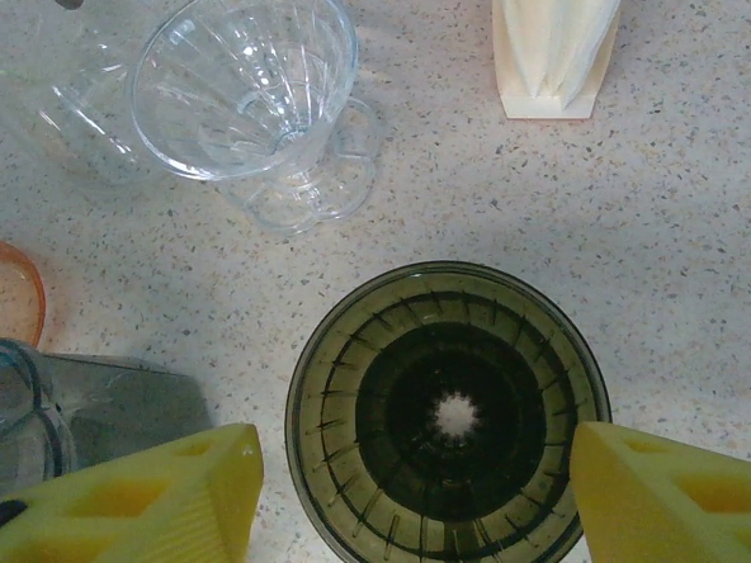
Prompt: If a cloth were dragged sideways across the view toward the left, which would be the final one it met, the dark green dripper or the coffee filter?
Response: the dark green dripper

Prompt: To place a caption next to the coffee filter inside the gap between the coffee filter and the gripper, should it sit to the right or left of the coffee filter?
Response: left

